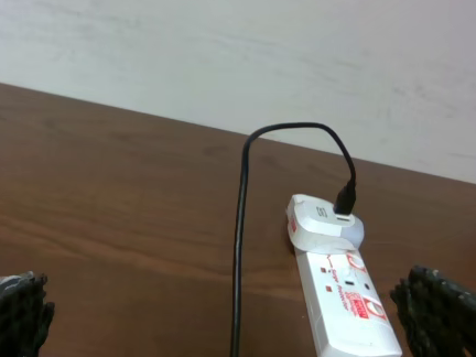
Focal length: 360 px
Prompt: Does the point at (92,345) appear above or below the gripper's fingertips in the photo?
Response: below

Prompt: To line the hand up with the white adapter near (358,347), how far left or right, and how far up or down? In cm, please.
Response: 10.7 cm right, then 15.7 cm down

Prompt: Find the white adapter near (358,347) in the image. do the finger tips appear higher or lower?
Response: higher

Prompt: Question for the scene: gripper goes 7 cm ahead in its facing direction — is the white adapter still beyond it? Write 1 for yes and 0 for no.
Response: 1

